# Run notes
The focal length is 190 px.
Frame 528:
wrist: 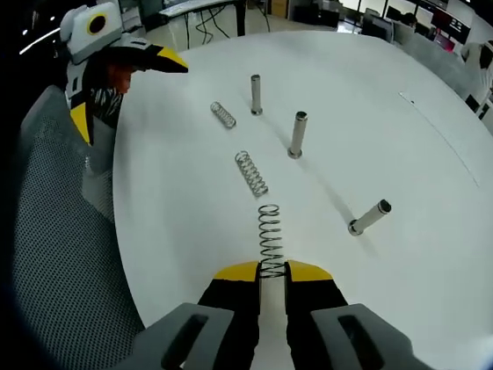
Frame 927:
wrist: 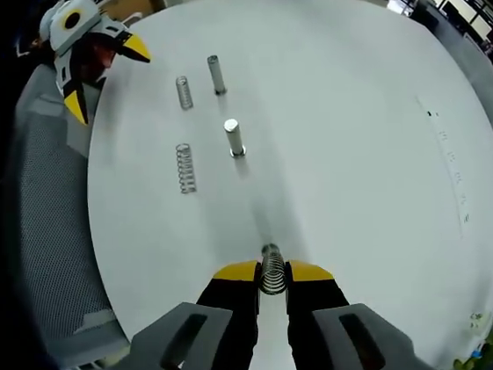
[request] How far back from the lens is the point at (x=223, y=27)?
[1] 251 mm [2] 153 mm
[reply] 1
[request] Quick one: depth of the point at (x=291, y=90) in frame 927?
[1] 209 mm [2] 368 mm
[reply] 1
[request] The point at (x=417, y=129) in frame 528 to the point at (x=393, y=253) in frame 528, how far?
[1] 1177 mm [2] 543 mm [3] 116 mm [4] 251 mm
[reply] 4
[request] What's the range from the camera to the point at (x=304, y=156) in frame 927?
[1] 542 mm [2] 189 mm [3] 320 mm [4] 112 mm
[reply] 2
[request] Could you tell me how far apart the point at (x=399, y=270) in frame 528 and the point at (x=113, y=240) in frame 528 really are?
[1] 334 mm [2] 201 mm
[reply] 1
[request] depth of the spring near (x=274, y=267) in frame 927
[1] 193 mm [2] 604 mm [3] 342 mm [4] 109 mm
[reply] 4
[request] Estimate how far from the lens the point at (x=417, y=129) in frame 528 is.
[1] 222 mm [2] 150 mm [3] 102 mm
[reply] 1
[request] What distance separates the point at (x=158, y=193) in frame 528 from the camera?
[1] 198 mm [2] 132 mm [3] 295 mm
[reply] 1
